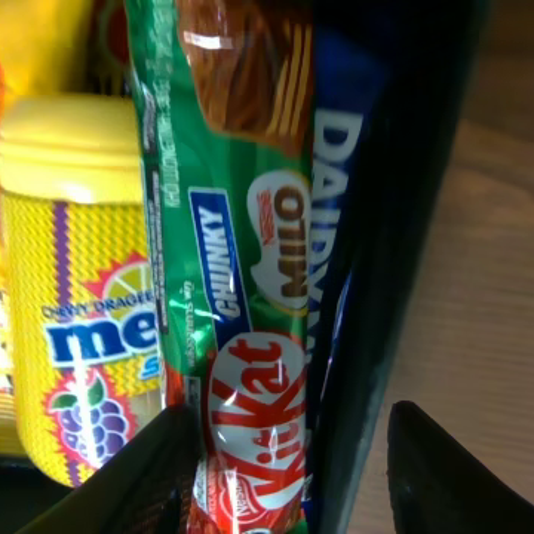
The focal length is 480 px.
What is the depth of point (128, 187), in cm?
10.0
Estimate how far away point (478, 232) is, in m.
0.168
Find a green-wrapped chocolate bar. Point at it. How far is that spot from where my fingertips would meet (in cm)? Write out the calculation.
Where the fingertips would meet: pixel (283, 441), depth: about 9.5 cm
Green-wrapped chocolate bar: pixel (221, 51), depth: about 7.6 cm
Ahead = object depth - fingertip depth = 7.6 - 9.5 = -1.9 cm
Right of the fingertips: about -1.0 cm
Down from the fingertips: about -6.9 cm
Distance = sqrt(ahead^2 + right^2 + down^2) = sqrt((-1.9)^2 + (-1.0)^2 + (-6.9)^2) = 7.2 cm
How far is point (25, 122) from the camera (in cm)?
10.1
